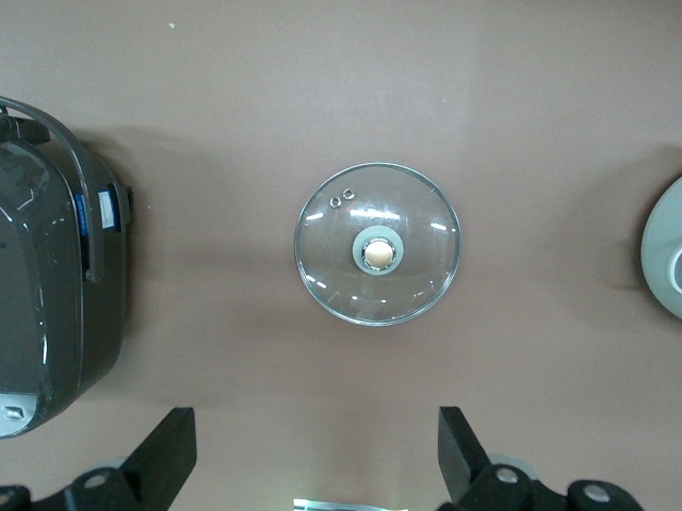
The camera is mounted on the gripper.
Q: Which way, up or down in the wrist camera picture, should the jaws move so they point straight at the lid located at (x=377, y=229)?
A: Up
Q: To get my fingers lined up with the grey side handle, which way and how far do I move sideways?
A: Left 27.9 cm
Q: Would lining up on the lid located at (x=377, y=229) mean heading right? (Y/N)
A: Y
